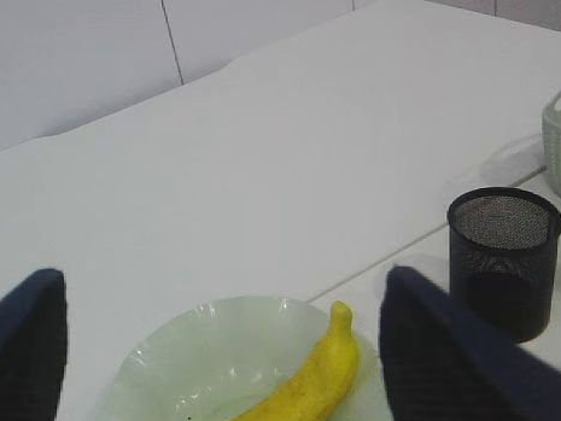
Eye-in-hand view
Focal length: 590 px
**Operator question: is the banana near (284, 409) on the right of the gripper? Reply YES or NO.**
YES

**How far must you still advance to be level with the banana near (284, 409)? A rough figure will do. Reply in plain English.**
Moving straight along its axis, the tool tip reaches the level of the banana near (284, 409) after 25 cm.

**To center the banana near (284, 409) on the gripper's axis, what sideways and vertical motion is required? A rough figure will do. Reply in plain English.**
Aligning the claw with the banana near (284, 409) in the gripper's frame takes 5 cm right and 27 cm down.

